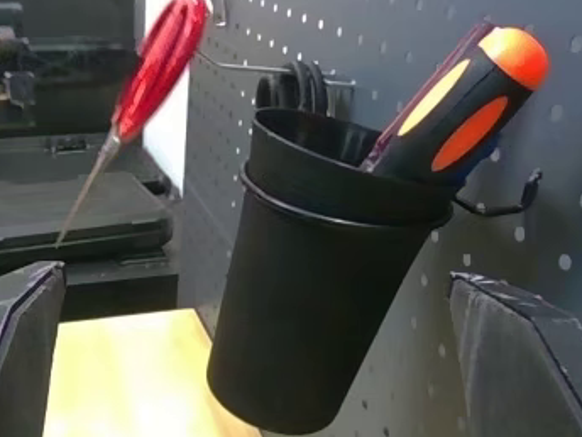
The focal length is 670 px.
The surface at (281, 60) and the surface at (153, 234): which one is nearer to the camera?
The surface at (281, 60)
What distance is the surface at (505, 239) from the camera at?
288 millimetres
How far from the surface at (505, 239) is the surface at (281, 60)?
238 millimetres
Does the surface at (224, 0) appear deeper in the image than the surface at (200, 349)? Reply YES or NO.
NO
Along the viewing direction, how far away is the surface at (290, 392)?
268 millimetres
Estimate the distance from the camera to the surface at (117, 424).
537 millimetres
